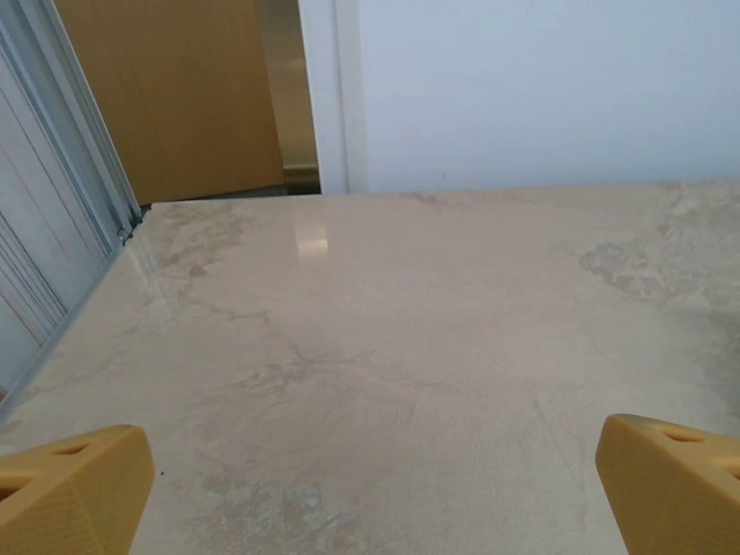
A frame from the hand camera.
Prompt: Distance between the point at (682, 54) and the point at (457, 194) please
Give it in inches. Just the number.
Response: 11.3

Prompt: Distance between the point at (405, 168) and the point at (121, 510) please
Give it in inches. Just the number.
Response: 21.5

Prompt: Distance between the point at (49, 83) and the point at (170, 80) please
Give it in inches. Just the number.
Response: 50.5

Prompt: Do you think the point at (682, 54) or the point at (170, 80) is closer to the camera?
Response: point at (682, 54)

